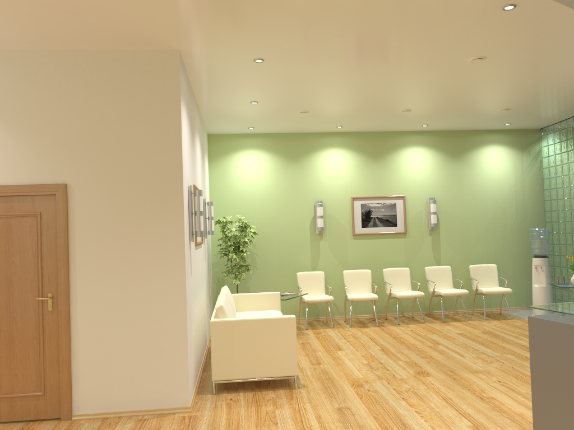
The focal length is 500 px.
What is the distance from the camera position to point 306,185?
29.1 ft

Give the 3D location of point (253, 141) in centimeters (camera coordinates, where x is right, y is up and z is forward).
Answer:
(-60, 130, 879)

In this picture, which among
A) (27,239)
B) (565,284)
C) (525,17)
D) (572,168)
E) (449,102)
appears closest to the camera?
(525,17)

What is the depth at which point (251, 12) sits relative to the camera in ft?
12.8

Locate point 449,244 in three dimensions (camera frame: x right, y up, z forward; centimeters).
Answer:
(296, -55, 907)

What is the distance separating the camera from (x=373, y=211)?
29.4 feet

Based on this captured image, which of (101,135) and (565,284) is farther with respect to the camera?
(565,284)

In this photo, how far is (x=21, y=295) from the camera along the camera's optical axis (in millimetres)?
4446

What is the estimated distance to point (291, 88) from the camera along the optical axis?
6040mm

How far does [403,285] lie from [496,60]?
451 cm

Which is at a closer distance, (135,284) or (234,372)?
(135,284)

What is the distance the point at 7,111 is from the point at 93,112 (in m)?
0.75

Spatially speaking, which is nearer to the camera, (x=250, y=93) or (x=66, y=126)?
(x=66, y=126)

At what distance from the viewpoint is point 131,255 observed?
4541 millimetres

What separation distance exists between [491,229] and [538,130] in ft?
6.83

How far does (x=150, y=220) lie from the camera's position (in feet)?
15.0

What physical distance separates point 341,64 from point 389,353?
3623mm

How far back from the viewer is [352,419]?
423 cm

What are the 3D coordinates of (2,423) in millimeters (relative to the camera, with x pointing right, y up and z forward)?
(-2526, -1854, 4415)

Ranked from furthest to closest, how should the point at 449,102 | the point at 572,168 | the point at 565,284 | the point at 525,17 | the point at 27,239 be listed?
the point at 572,168 → the point at 565,284 → the point at 449,102 → the point at 27,239 → the point at 525,17

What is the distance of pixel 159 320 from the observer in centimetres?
455

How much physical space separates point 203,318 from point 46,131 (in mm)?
3134

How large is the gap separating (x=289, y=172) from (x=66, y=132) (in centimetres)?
478
